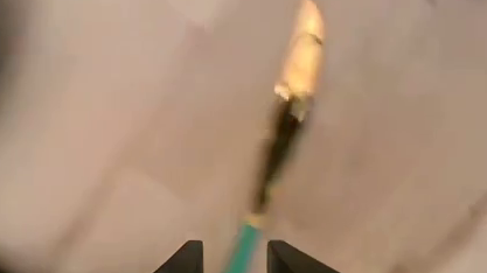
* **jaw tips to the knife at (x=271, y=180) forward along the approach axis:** 0.125 m
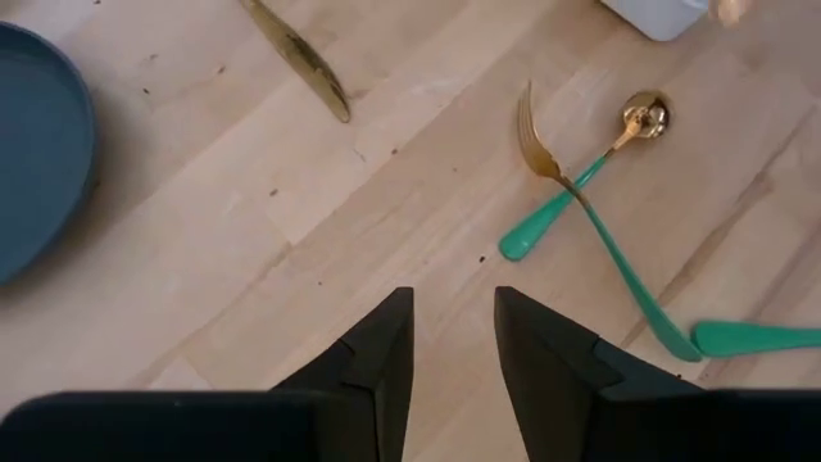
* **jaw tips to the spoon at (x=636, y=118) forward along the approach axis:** 0.200 m
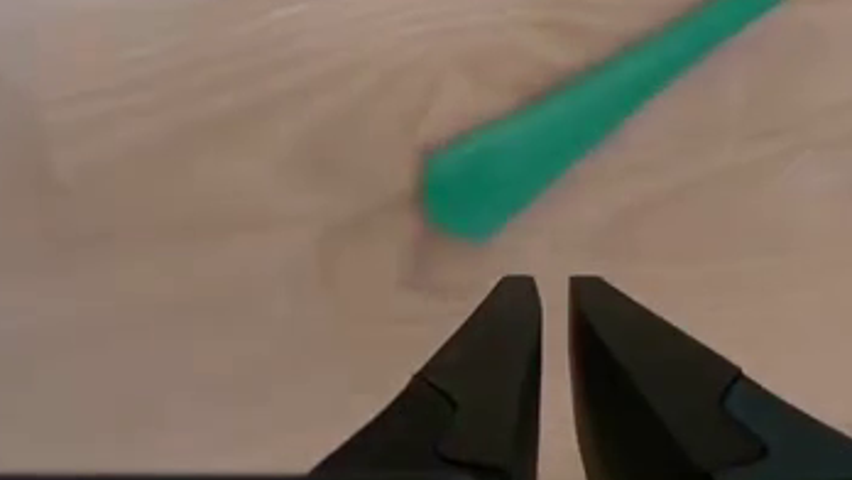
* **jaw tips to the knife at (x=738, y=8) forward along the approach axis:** 0.097 m
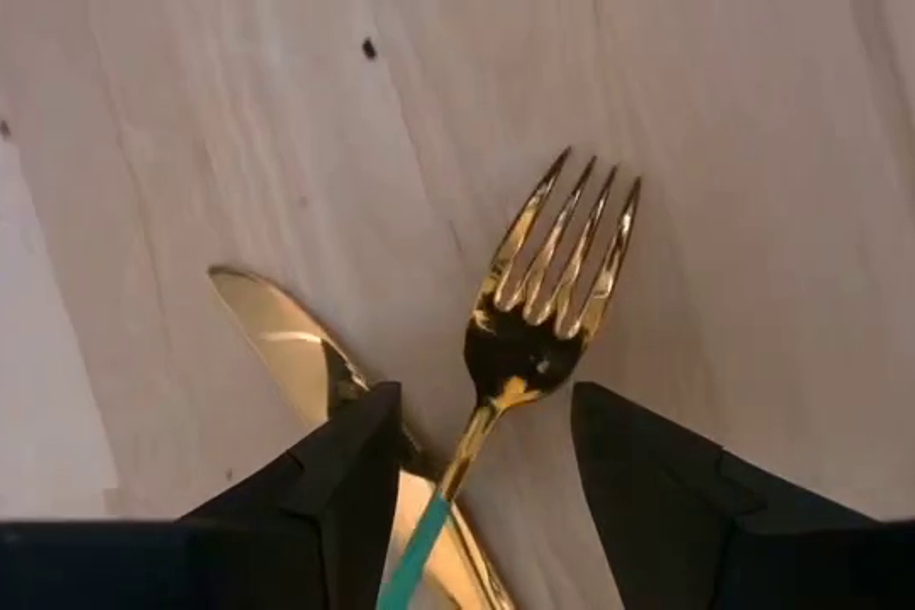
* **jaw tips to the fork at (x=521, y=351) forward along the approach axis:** 0.007 m
